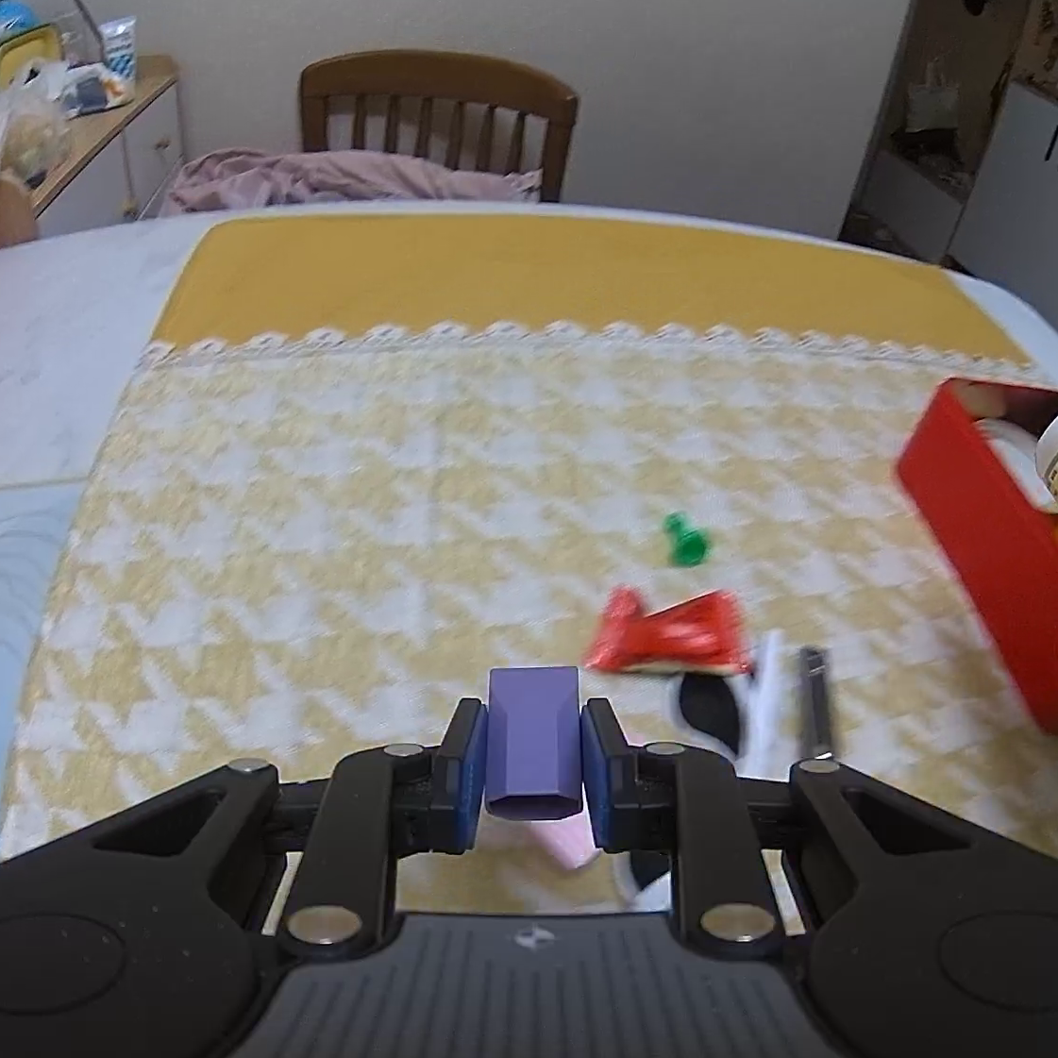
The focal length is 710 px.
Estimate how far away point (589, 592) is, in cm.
28.6
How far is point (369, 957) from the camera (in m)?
0.056
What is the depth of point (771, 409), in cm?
38.4
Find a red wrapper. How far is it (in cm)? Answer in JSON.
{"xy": [667, 642], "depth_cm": 25.2}
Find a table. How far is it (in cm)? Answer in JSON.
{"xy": [21, 373], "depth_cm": 34.7}
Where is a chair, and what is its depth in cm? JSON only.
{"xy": [437, 75], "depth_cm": 90.1}
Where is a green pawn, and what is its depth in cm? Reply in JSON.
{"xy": [686, 543], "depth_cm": 29.4}
